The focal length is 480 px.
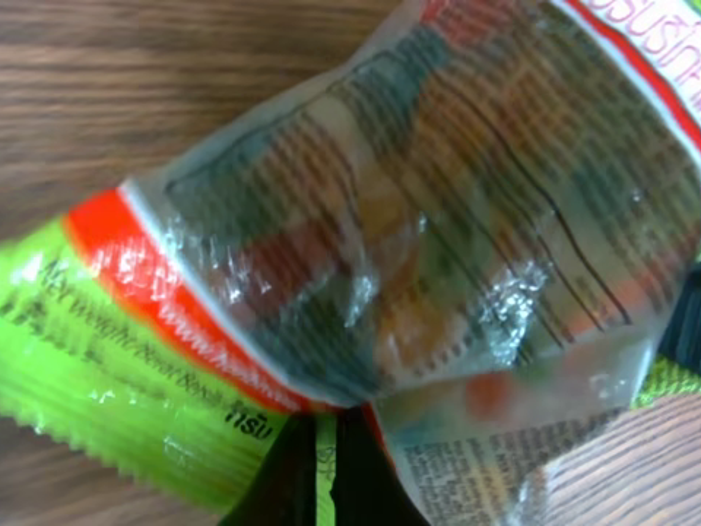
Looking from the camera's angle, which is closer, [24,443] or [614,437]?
[24,443]

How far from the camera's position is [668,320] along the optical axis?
0.270ft

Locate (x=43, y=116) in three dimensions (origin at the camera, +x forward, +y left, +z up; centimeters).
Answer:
(6.9, 4.7, 2.2)

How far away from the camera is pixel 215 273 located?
2.90 inches

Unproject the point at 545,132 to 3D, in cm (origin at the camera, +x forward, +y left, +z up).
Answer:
(7.5, -3.0, 2.0)

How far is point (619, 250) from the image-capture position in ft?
0.257

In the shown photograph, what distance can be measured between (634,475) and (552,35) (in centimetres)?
18.2

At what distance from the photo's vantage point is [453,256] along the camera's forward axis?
78mm

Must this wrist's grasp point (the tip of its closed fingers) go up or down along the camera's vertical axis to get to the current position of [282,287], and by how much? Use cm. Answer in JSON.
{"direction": "up", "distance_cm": 3.0}

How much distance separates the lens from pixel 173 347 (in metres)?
0.076

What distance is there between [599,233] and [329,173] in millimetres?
44

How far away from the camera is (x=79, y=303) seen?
0.069m

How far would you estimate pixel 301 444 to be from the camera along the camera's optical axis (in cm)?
7.6

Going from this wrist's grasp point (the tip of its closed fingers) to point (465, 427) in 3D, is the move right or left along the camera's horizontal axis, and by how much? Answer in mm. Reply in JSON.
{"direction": "right", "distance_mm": 27}

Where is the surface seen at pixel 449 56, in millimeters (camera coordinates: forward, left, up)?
(76, -16, 33)

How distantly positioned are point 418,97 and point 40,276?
0.063m

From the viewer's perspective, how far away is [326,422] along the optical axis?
0.284ft

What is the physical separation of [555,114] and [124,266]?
70 mm

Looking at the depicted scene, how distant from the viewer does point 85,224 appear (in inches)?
2.67

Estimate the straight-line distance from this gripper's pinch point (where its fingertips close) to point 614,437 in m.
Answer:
0.130

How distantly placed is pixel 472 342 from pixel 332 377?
2.5 cm

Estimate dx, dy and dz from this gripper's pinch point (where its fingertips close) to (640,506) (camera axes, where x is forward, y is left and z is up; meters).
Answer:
(0.101, -0.123, -0.065)

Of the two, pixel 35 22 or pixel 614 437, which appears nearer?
pixel 35 22

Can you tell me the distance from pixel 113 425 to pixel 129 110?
0.053 meters

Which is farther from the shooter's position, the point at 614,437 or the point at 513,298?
the point at 614,437
